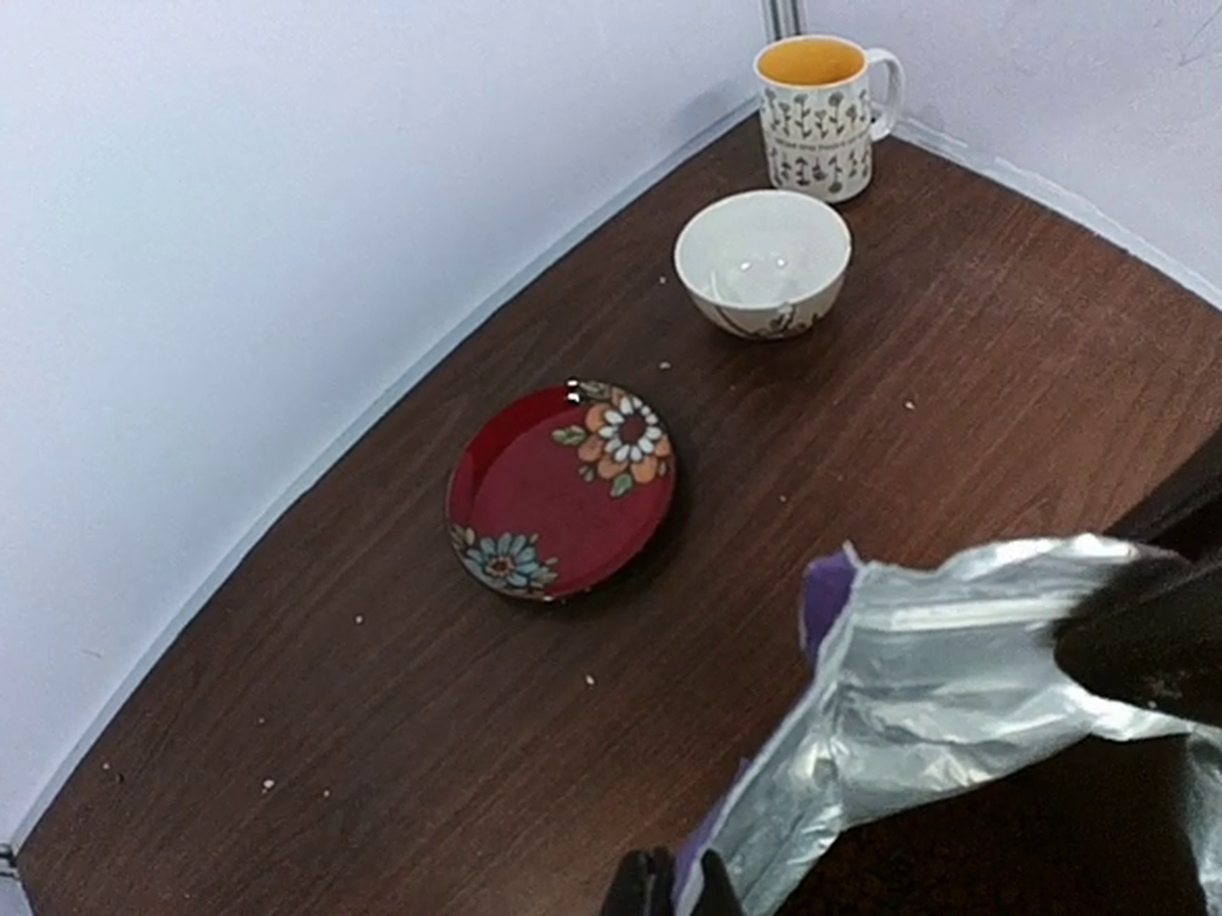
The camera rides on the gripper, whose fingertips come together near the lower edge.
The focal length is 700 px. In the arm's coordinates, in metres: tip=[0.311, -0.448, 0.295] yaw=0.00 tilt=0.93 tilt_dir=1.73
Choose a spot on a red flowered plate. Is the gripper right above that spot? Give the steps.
Red flowered plate: pixel (558, 490)
Spot straight below the gripper: (672, 882)
Offset right in the image ≈ -0.132 m
Offset up in the image ≈ 0.234 m
Image right, in the arm's axes = (cos(yaw), sin(yaw)) = (cos(0.00), sin(0.00)) = (1.000, 0.000)
Image up, in the arm's axes = (-sin(yaw), cos(yaw)) = (0.000, 1.000)
Move = offset right × image right + offset up × image up = -0.132 × (1.000, 0.000) + 0.234 × (0.000, 1.000) = (-0.132, 0.234) m
New position = tip + move = (0.311, -0.448) + (-0.132, 0.234) = (0.179, -0.214) m
Length of the move = √((-0.132)² + 0.234²) = 0.269 m
Lined up (within 0.02 m)? 0.269 ≥ 0.02, so no
